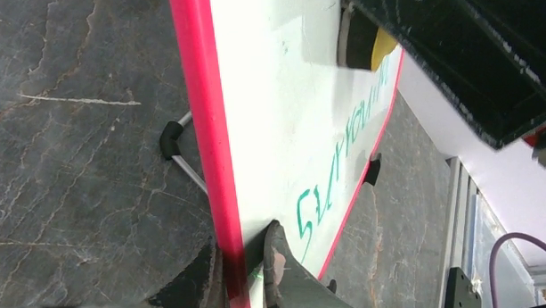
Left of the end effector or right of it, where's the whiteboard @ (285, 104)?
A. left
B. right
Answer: B
